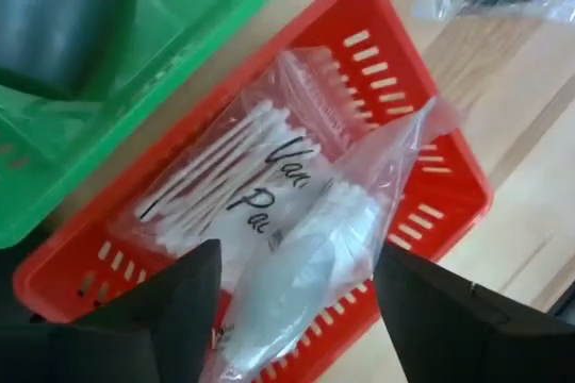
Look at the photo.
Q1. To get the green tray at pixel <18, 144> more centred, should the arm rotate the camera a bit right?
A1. No.

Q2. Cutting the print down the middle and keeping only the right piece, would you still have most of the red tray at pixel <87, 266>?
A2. No.

